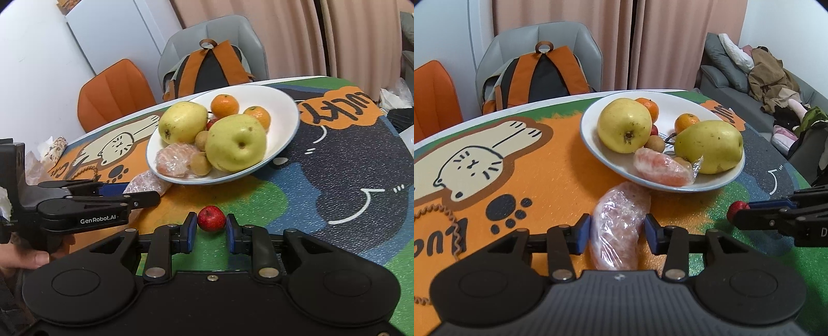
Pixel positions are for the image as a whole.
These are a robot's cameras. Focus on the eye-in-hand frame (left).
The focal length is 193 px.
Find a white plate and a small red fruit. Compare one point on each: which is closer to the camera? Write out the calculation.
White plate: pixel (282, 108), depth ≈ 23.5 cm
Small red fruit: pixel (212, 218), depth ≈ 14.2 cm
Depths: 14.2 < 23.5
Answer: small red fruit
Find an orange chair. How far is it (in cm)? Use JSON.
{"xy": [113, 90], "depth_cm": 95.6}
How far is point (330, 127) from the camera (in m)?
0.23
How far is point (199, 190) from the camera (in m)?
0.23
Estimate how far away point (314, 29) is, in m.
0.94
